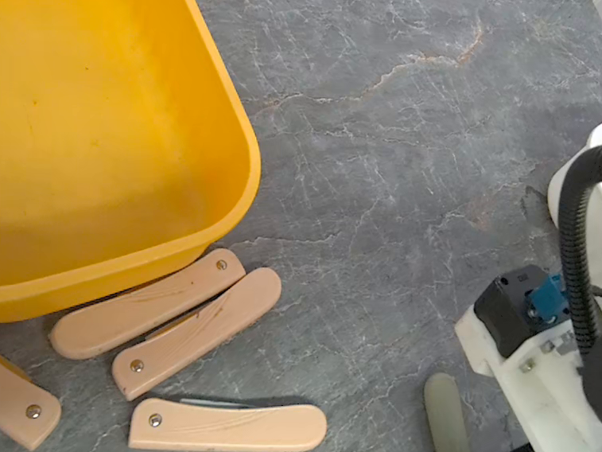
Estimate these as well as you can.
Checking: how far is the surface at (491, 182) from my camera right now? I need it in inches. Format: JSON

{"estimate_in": 17.1}

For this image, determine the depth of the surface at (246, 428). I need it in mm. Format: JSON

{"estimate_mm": 278}

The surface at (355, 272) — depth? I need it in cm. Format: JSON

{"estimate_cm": 35.1}

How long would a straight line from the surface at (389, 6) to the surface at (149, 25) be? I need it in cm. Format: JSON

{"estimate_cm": 22.8}

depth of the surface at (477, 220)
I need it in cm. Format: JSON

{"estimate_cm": 41.0}

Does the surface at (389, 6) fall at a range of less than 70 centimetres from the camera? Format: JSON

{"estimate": true}

